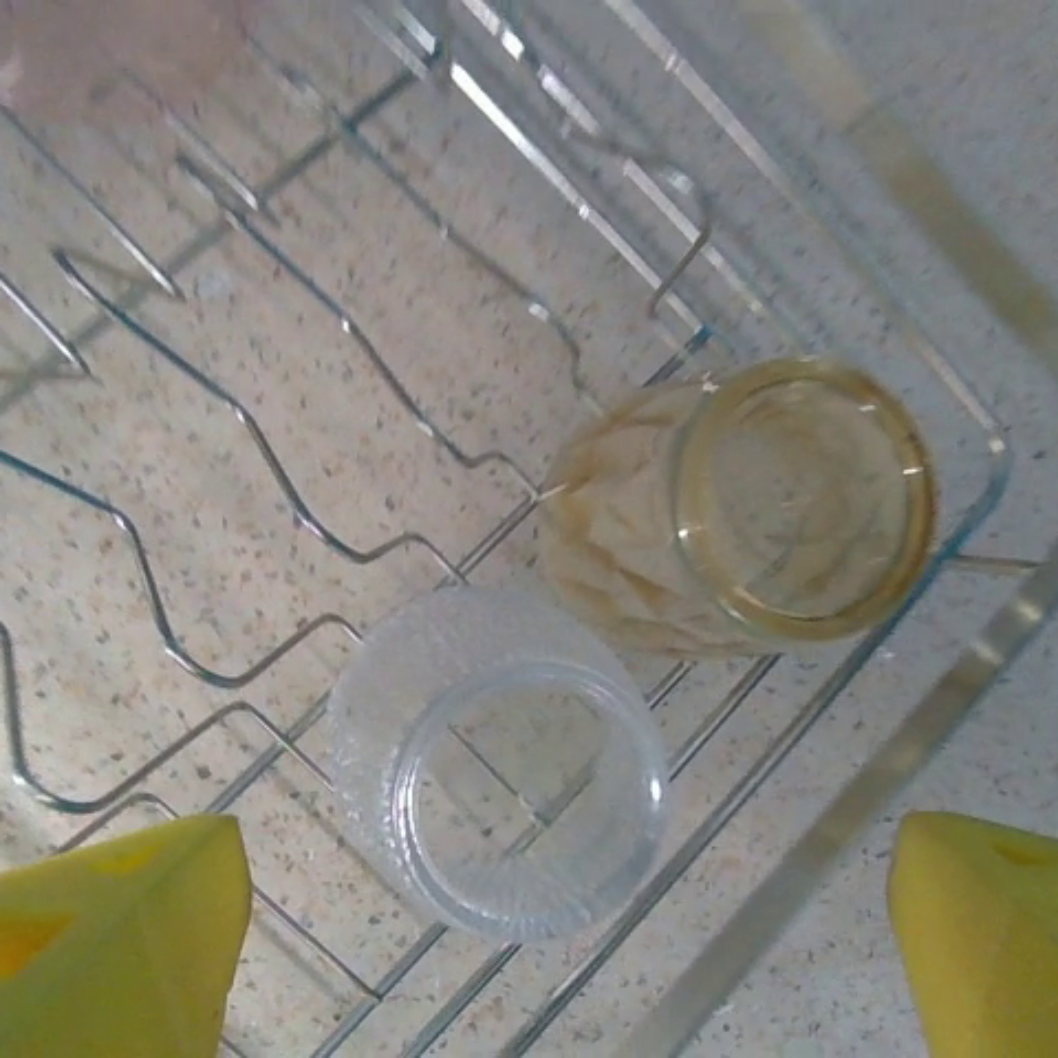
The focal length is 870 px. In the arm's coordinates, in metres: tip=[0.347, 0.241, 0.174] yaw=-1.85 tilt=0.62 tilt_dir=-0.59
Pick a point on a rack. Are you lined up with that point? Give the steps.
Rack: pixel (541, 188)
Spot straight below the gripper: (448, 727)
Offset right in the image ≈ 0.027 m
Offset up in the image ≈ 0.165 m
Image right, in the arm's axes = (cos(yaw), sin(yaw)) = (cos(-1.85), sin(-1.85)) = (-0.276, -0.961)
Image up, in the arm's axes = (-sin(yaw), cos(yaw)) = (0.961, -0.276)
Move = offset right * image right + offset up * image up = 0.027 * (-0.276, -0.961) + 0.165 * (0.961, -0.276) = (0.151, -0.071) m
New position = tip + move = (0.347, 0.241) + (0.151, -0.071) = (0.498, 0.170) m
Length of the move = sqrt(0.151^2 + (-0.071)^2) = 0.167 m
Lined up (within 0.02 m)? 0.167 >= 0.02, so no
